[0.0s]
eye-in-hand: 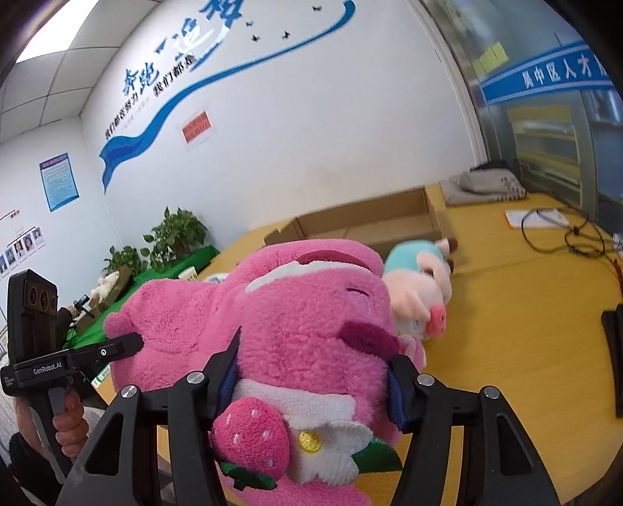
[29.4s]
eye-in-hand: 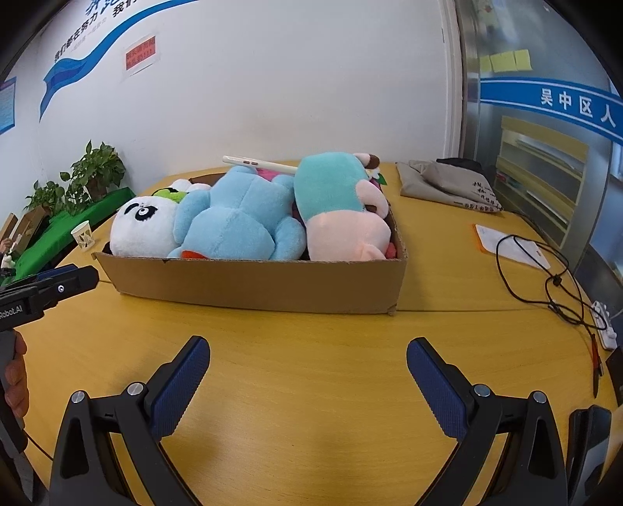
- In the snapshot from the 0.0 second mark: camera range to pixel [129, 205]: 165.2 cm
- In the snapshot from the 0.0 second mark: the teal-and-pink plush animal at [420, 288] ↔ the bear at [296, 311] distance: 19.6 cm
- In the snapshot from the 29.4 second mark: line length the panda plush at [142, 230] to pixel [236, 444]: 27.8 cm
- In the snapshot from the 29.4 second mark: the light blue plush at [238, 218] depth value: 27.0 cm
